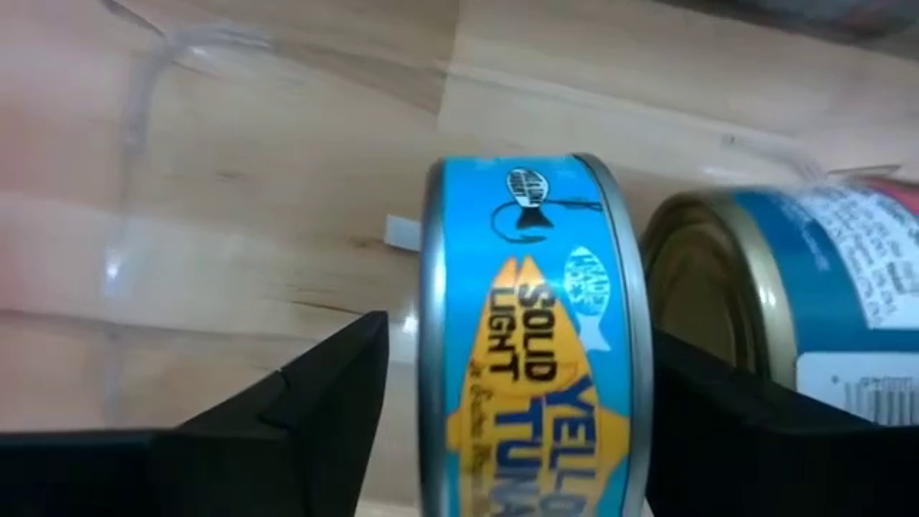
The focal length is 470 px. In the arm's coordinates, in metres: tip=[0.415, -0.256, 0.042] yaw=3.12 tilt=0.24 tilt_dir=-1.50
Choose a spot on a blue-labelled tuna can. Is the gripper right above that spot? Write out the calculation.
Blue-labelled tuna can: at (532, 345)
Where the gripper would land: (502, 334)
Gap right in the picture ≈ 0.002 m
Gap up in the picture ≈ 0.010 m, ignoring height (the point only appears below the landing spot because of the viewpoint)
Picture right, in the arm's axes = (cos(yaw), sin(yaw)) = (cos(3.12), sin(3.12)) = (-1.000, 0.022)
Picture up, in the arm's axes = (-sin(yaw), cos(yaw)) = (-0.022, -1.000)
Move = gap right × picture right + gap up × picture up = 0.002 × (-1.000, 0.022) + 0.010 × (-0.022, -1.000) = (-0.002, -0.010) m
Target = tip + move = (0.415, -0.256) + (-0.002, -0.010) = (0.413, -0.266) m
Length of the move = √((-0.002)² + (-0.010)²) = 0.010 m
Lined up (within 0.02 m)? 0.010 < 0.02, so yes
